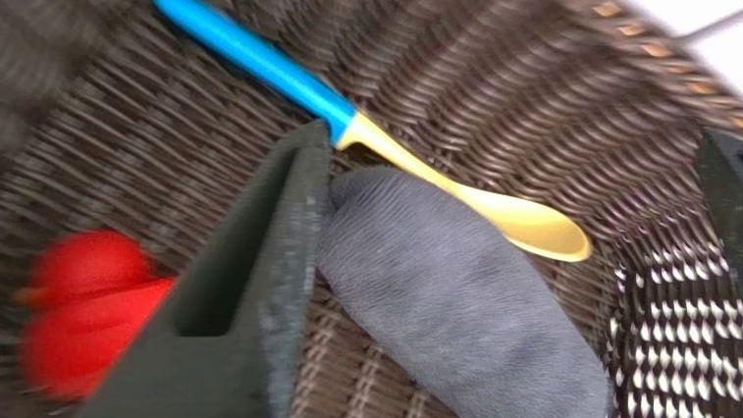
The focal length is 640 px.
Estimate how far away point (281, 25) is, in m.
0.233
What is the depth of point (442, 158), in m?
0.266
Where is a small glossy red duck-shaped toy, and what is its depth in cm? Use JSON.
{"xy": [94, 292], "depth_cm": 16.9}
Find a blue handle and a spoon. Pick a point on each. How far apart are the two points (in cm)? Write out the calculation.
Blue handle: at (182, 6), depth ≈ 21.9 cm
Spoon: at (535, 227), depth ≈ 27.8 cm
Difference across the image ≈ 15.4 cm
Depth difference = 27.8 − 21.9 = 5.9 cm
Straight-line distance = √(difference across the image² + depth difference²) = √(15.4² + 5.9²) = 16.5 cm
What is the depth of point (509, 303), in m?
0.203
